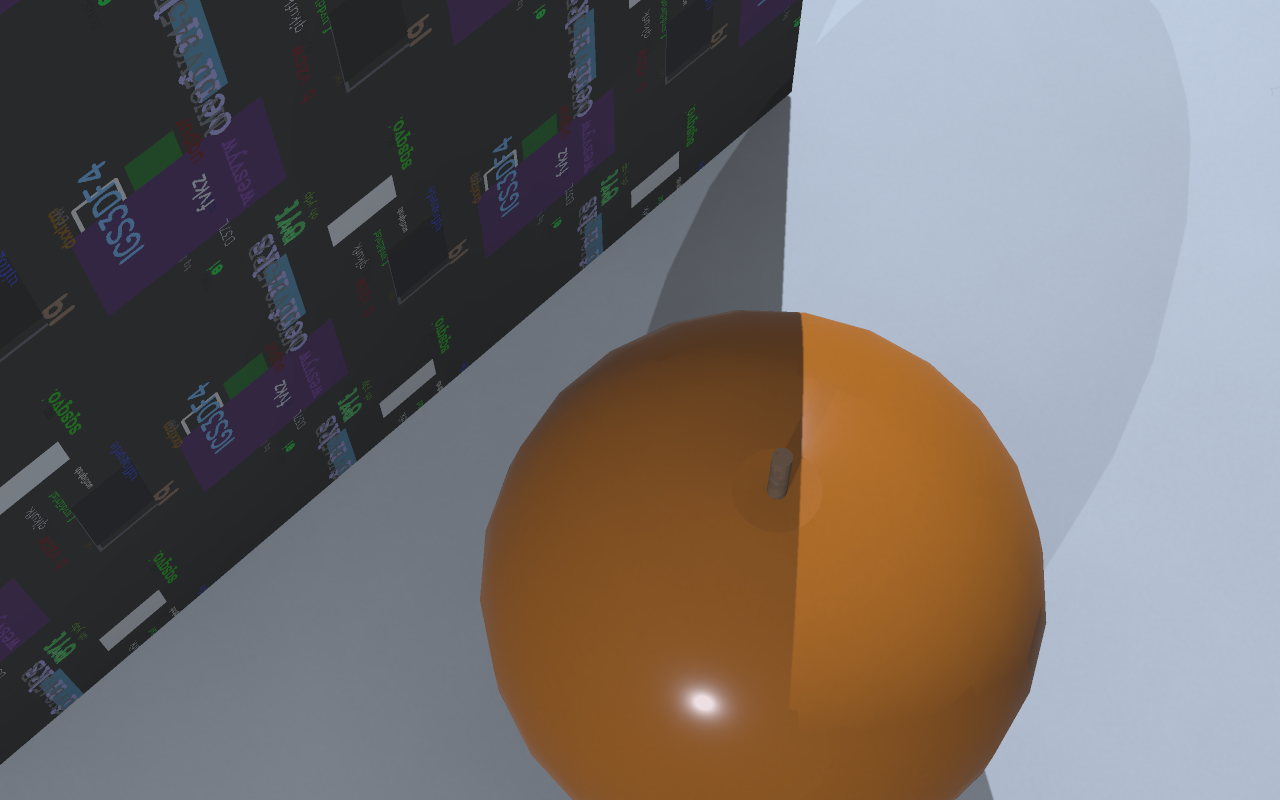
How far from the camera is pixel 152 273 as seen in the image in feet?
0.768

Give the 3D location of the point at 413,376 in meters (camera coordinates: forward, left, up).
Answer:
(0.311, 0.036, 0.004)

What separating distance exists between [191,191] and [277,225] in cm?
2.1

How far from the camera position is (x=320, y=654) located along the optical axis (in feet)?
0.998

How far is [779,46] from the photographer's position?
0.329 metres

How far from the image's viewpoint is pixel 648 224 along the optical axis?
337mm

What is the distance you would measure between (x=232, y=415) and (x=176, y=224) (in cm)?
4.9

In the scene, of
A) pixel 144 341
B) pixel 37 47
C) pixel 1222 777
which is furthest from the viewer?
pixel 1222 777

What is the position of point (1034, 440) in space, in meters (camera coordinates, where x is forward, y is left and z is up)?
(0.320, -0.065, -0.007)

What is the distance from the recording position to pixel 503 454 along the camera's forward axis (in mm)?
319

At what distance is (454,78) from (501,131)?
2.1cm

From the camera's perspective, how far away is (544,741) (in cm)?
25.4

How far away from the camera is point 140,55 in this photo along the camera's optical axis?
204mm

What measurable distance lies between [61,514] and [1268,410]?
0.193 m

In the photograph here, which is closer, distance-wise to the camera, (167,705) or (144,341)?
(144,341)

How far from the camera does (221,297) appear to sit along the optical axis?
0.819 feet

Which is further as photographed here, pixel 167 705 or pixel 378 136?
pixel 167 705

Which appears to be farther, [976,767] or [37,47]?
[976,767]

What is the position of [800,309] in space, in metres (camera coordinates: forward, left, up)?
(0.330, -0.027, 0.015)

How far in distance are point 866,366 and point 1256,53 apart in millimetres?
142

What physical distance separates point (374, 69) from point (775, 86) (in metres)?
0.116

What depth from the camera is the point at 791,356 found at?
0.824 feet

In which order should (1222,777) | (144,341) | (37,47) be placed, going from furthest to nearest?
(1222,777)
(144,341)
(37,47)
